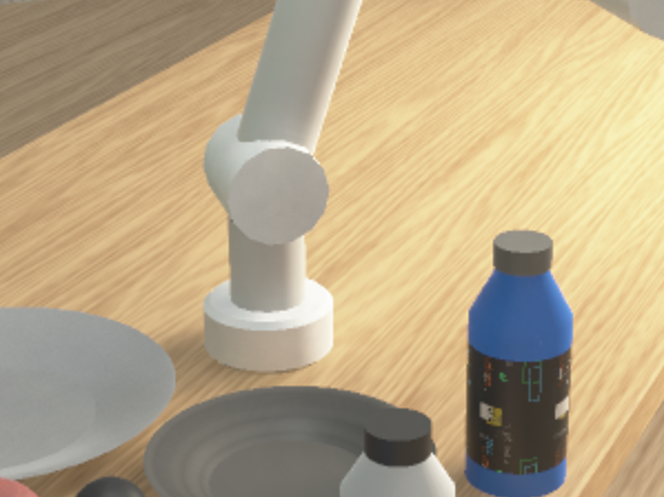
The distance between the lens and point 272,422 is 97 centimeters.
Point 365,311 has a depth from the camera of 113 centimeters.
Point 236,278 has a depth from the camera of 104 centimeters.
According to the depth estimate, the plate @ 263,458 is 95 centimeters from the camera.
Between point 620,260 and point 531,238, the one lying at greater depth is point 620,260.
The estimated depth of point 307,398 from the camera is 98 centimeters.
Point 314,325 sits 104 centimeters from the camera.
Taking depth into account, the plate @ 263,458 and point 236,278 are 14 centimeters apart.
